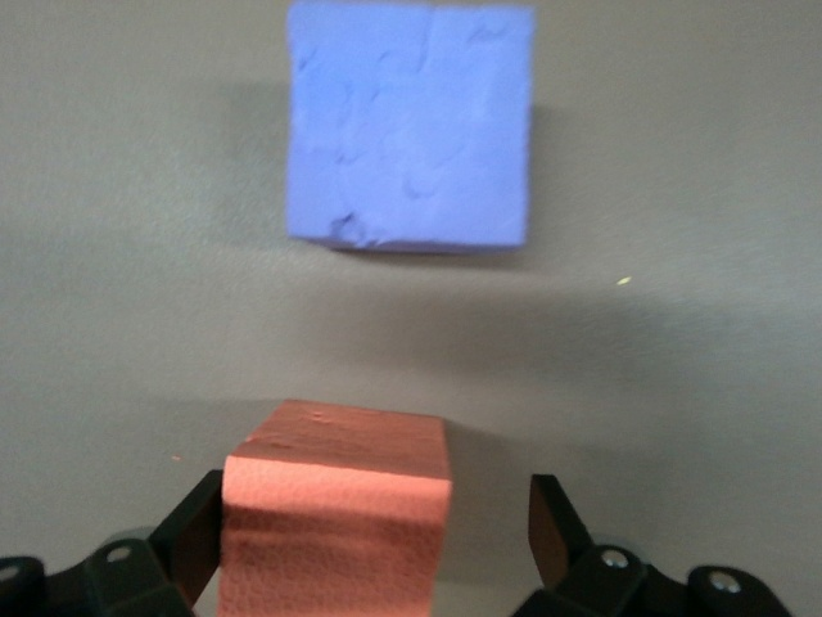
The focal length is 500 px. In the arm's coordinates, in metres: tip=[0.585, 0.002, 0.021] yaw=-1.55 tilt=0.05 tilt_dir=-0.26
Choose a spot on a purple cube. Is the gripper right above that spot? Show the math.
Purple cube: at (409, 122)
Going straight down, the gripper lands at: (383, 502)
Gap right in the picture: about 0.010 m
Gap up in the picture: about 0.112 m
Picture right, in the arm's axes = (cos(yaw), sin(yaw)) = (cos(-1.55), sin(-1.55)) = (0.021, -1.000)
Picture up, in the arm's axes = (-sin(yaw), cos(yaw)) = (1.000, 0.021)
Move = gap right * picture right + gap up * picture up = 0.010 * (0.021, -1.000) + 0.112 * (1.000, 0.021) = (0.112, -0.008) m
Goal = tip + move = (0.585, 0.002) + (0.112, -0.008) = (0.697, -0.006) m
Length of the move = sqrt(0.112^2 + (-0.008)^2) = 0.112 m
Lined up (within 0.02 m)? 0.112 >= 0.02, so no
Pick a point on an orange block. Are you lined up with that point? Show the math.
Orange block: at (338, 516)
Going straight down, the gripper lands at: (383, 502)
Gap right in the picture: about -0.011 m
Gap up in the picture: about 0.011 m (as if seen from straight overhead; perspective puts the point's pixel below the landing spot)
Picture right, in the arm's axes = (cos(yaw), sin(yaw)) = (cos(-1.55), sin(-1.55)) = (0.021, -1.000)
Picture up, in the arm's axes = (-sin(yaw), cos(yaw)) = (1.000, 0.021)
Move = gap right * picture right + gap up * picture up = -0.011 * (0.021, -1.000) + 0.011 * (1.000, 0.021) = (0.011, 0.011) m
Goal = tip + move = (0.585, 0.002) + (0.011, 0.011) = (0.596, 0.013) m
Length of the move = sqrt(0.011^2 + 0.011^2) = 0.016 m
Lined up (within 0.02 m)? 0.016 < 0.02, so yes
